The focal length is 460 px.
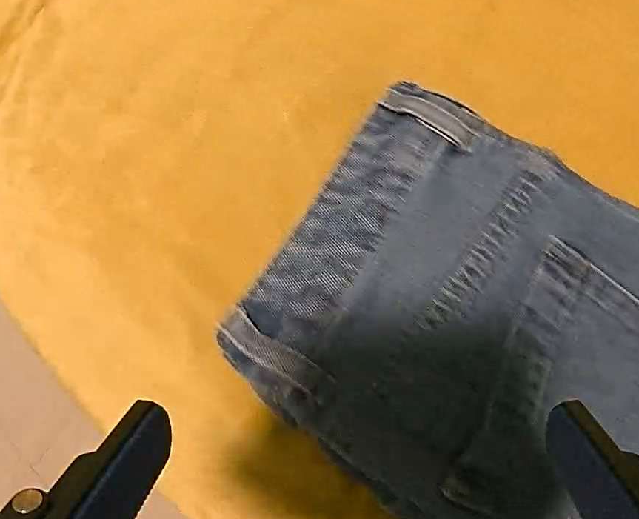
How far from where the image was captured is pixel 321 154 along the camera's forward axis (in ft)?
0.74

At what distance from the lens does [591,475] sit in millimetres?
80

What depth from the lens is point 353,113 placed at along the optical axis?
0.766 ft

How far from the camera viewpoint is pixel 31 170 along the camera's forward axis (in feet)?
0.78

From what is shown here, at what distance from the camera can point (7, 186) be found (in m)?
0.24

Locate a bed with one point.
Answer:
[145,76]

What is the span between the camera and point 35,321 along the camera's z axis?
0.720 ft

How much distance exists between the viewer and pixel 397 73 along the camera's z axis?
241 millimetres

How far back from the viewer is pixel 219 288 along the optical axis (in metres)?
0.21
